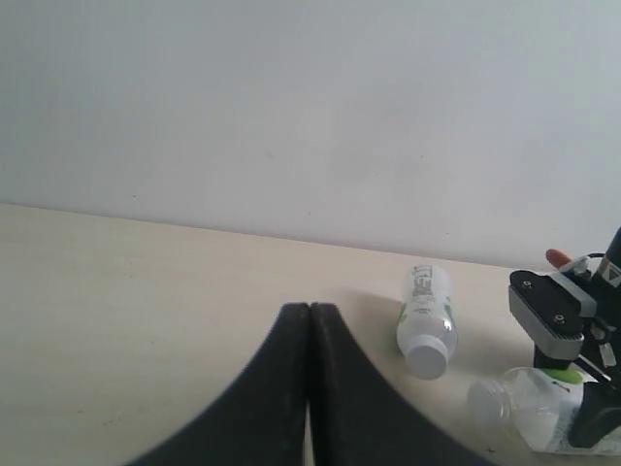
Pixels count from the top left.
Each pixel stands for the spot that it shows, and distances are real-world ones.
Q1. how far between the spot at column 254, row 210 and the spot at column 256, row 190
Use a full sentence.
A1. A string stretched from the spot at column 254, row 210 to the spot at column 256, row 190 would measure 31 mm.

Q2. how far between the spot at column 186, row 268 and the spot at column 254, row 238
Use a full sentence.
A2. A string stretched from the spot at column 186, row 268 to the spot at column 254, row 238 would measure 143 mm.

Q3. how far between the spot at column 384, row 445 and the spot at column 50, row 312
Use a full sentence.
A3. A string stretched from the spot at column 384, row 445 to the spot at column 50, row 312 would measure 477 mm.

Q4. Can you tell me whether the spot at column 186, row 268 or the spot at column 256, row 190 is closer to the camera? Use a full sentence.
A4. Between the spot at column 186, row 268 and the spot at column 256, row 190, the one more in the foreground is the spot at column 186, row 268.

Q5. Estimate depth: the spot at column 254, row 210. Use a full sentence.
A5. The range from the camera to the spot at column 254, row 210 is 716 mm.

